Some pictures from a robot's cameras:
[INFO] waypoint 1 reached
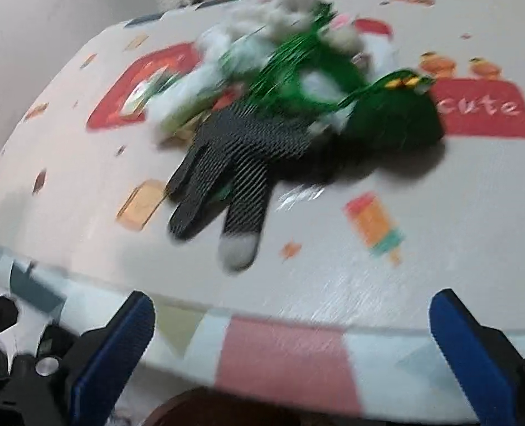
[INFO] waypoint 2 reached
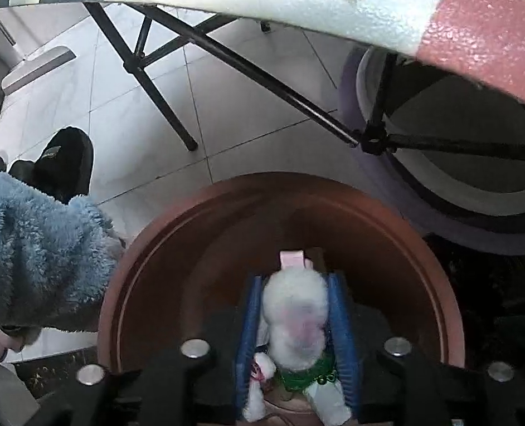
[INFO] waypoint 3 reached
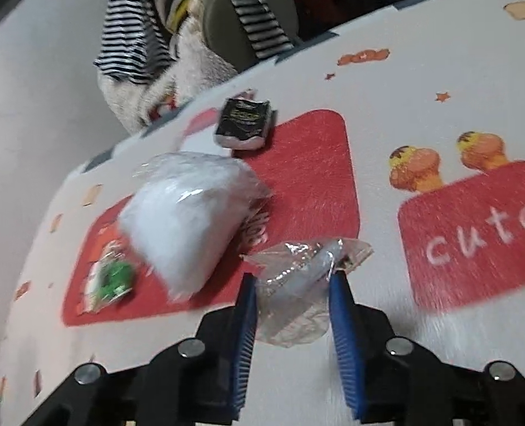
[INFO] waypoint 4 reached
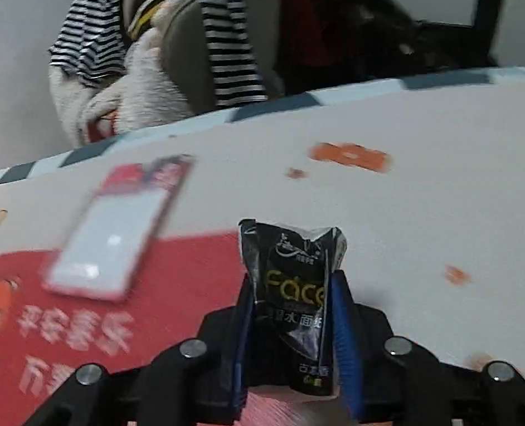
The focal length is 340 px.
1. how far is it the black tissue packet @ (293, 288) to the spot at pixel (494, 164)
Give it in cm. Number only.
18.3
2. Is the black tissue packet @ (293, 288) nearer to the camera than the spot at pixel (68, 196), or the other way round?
black tissue packet @ (293, 288)
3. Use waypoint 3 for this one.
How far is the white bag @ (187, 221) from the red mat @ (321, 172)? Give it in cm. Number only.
10.5
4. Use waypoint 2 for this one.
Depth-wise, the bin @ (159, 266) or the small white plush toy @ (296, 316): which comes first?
small white plush toy
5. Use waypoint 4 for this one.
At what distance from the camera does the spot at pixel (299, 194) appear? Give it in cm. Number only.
23.5
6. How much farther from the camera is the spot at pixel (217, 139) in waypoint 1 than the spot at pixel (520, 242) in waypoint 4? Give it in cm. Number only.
9.3
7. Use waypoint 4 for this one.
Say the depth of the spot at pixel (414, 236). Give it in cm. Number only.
18.2
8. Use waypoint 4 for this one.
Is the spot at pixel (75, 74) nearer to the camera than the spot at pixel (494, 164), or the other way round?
spot at pixel (494, 164)
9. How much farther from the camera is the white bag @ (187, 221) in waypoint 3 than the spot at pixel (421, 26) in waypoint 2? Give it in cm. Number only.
14.7
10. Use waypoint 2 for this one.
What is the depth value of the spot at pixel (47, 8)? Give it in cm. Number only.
94.2
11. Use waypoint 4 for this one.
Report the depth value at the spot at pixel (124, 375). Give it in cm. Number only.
7.7
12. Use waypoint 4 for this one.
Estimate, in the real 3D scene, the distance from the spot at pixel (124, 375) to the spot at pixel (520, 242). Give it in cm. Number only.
19.7
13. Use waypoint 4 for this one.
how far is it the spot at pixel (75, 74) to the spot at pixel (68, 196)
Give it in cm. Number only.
53.6
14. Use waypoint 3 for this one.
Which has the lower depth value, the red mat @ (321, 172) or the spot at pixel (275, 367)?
spot at pixel (275, 367)
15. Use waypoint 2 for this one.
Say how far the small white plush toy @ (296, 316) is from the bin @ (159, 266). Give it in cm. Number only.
18.6
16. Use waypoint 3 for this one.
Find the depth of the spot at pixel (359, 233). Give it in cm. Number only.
20.5
